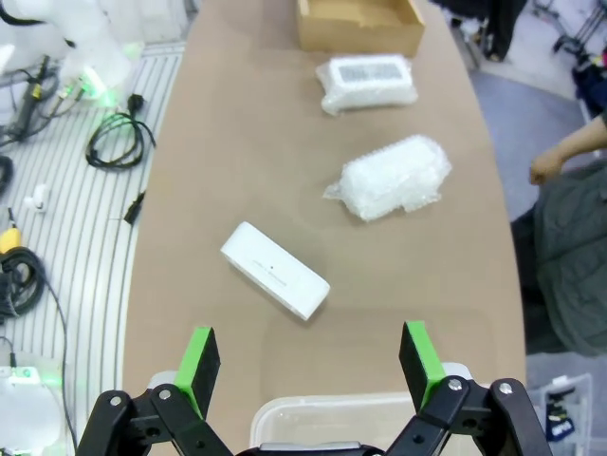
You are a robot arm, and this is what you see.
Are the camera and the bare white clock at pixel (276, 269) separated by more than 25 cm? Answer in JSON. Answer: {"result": true}
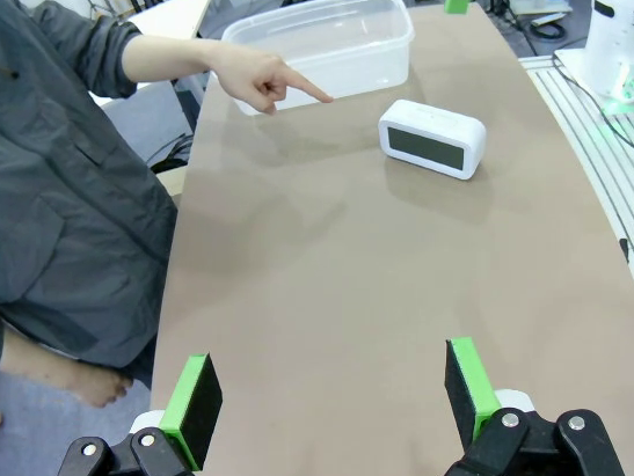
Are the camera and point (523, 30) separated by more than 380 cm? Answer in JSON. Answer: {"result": false}
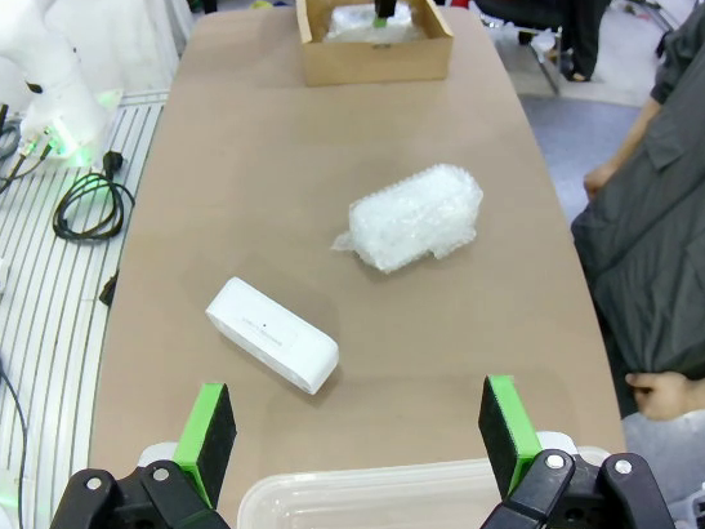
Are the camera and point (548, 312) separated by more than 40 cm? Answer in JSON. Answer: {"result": true}
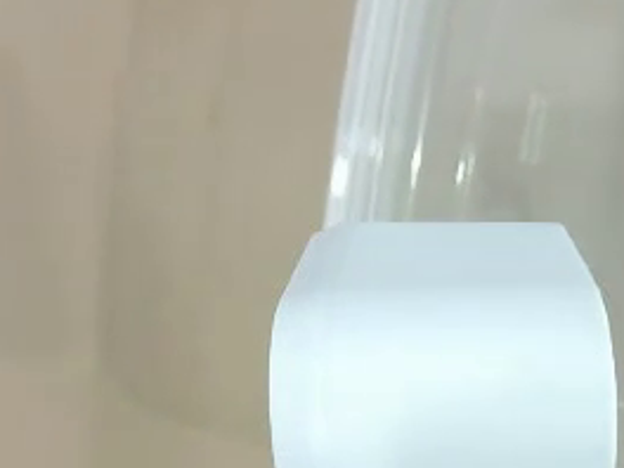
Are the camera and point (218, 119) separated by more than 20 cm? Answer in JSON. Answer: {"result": true}
